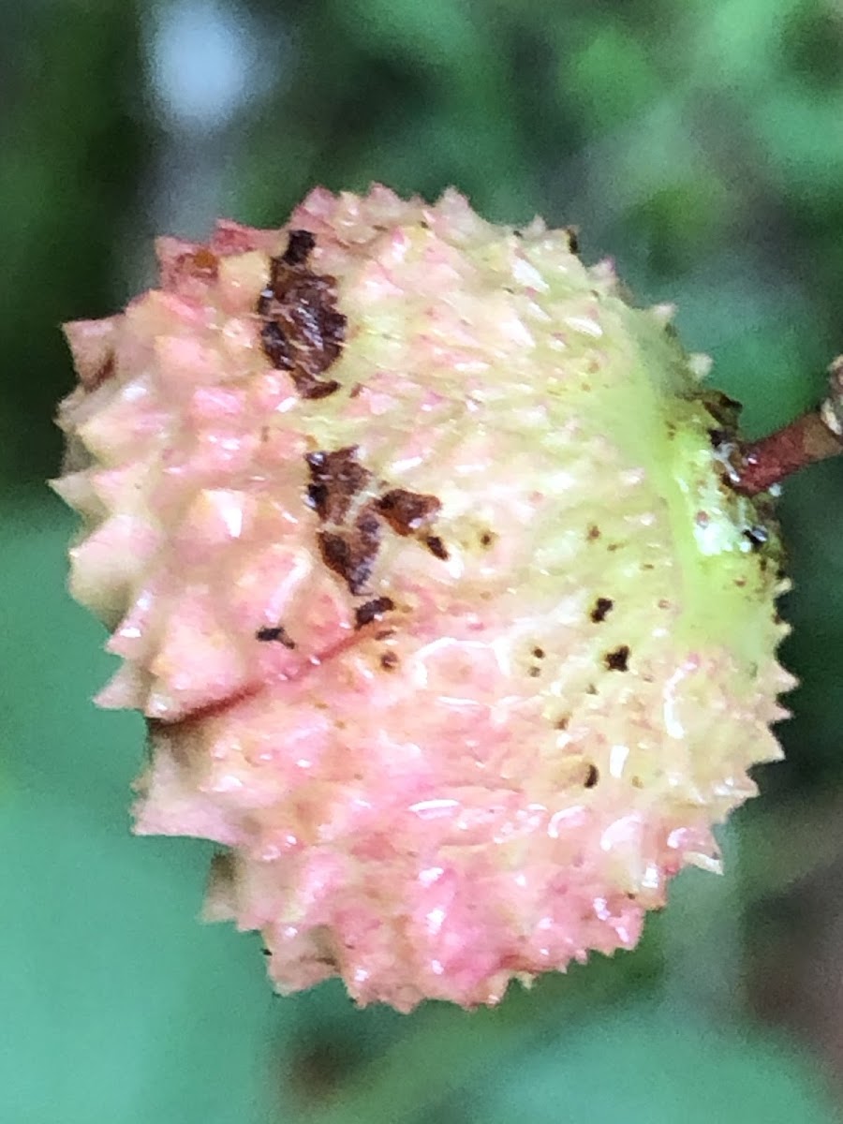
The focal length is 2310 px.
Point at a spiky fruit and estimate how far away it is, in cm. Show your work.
Position in the image: (421, 592)
Endpoints: (275, 232), (568, 957)
Apparent size = √((568 - 275)² + (957 - 232)²) = 782 px
Actual size ≈ 1.5 cm
Distance from the camera = focal length × actual size / apparent size = 2310 × 1.5 / 782 = 4.4 cm
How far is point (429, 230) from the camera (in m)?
0.045
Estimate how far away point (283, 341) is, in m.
0.044
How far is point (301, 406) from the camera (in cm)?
4.4
